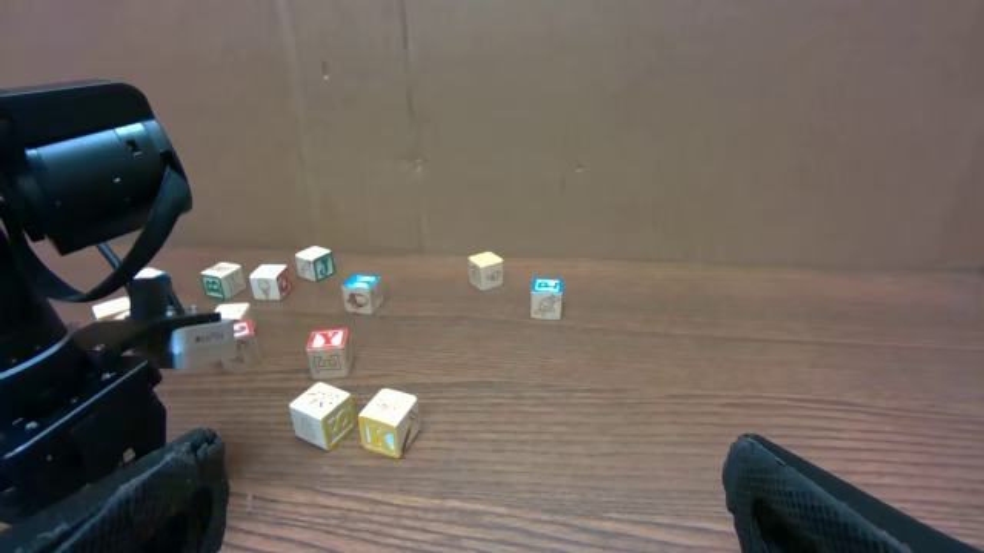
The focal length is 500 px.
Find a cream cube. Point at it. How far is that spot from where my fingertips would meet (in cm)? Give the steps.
Where the fingertips would meet: pixel (486, 457), depth ≈ 9.5 cm
Cream cube: pixel (323, 409), depth ≈ 33.5 cm
Ahead = object depth - fingertip depth = 33.5 - 9.5 = 24.0 cm
Right of the fingertips ≈ -11.0 cm
Down from the fingertips ≈ 5.6 cm
Distance = √(ahead² + right² + down²) = √(24.0² + (-11.0)² + 5.6²) = 27.0 cm
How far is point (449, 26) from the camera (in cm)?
53.1
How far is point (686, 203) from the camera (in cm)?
58.4
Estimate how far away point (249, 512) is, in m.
0.298
